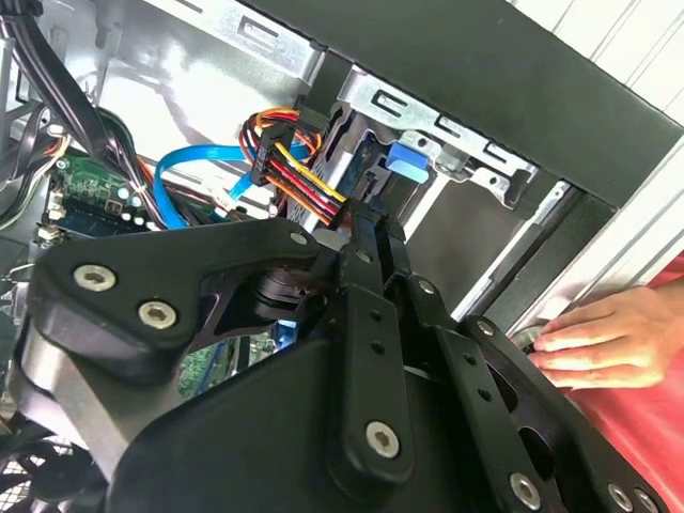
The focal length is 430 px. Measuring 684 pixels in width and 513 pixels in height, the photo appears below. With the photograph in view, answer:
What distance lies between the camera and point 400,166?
6.41 inches

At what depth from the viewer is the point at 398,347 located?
8.5 cm

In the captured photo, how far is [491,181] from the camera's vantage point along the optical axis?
0.174 metres

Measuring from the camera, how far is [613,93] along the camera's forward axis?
14.4cm

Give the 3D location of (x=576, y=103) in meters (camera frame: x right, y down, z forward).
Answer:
(0.082, -0.052, 0.145)

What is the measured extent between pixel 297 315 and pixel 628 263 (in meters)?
0.429

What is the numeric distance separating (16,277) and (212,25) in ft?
0.936

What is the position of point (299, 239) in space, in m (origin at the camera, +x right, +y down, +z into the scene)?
(-0.011, -0.004, 0.112)

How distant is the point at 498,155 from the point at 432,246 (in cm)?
12.2

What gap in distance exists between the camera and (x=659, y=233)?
403 mm

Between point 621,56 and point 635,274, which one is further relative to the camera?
point 635,274

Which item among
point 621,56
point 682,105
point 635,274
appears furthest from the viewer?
point 635,274

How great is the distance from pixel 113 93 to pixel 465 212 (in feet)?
0.810

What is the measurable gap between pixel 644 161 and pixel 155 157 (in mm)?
300

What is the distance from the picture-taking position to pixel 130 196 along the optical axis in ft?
1.010

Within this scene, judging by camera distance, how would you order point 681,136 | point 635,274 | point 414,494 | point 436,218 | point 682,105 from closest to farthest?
1. point 414,494
2. point 681,136
3. point 436,218
4. point 682,105
5. point 635,274

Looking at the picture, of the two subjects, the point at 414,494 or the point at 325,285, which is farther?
the point at 325,285

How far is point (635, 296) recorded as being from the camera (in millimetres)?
422

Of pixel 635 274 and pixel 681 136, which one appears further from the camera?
pixel 635 274

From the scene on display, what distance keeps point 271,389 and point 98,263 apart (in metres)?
0.037

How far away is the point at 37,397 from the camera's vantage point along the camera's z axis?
7.3cm

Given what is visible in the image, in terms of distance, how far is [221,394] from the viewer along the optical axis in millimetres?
66

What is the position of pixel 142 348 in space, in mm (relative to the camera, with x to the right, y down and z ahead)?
(-30, 14, 64)
